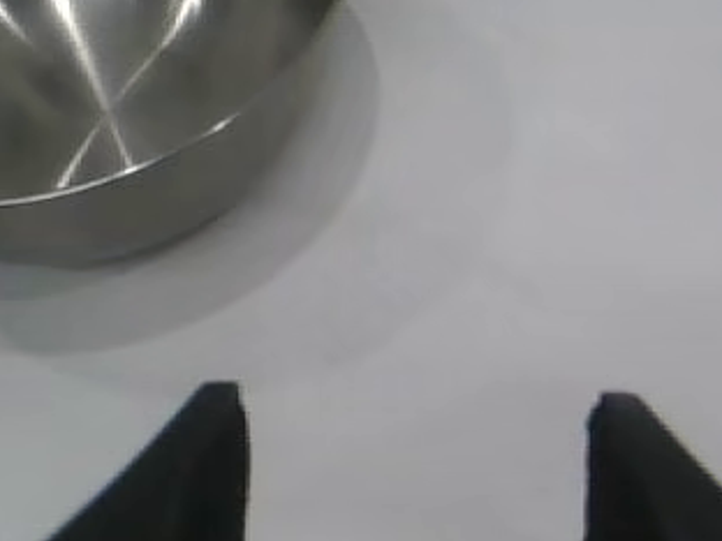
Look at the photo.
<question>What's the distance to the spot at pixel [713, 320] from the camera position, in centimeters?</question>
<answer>~35.0 cm</answer>
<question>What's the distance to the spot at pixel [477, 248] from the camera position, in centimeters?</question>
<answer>~37.1 cm</answer>
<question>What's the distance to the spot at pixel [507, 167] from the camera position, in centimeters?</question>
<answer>~38.8 cm</answer>
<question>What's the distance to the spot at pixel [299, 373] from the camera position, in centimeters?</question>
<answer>~35.2 cm</answer>
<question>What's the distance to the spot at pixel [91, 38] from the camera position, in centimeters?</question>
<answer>~41.8 cm</answer>
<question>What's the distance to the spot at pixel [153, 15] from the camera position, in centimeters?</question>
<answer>~42.1 cm</answer>
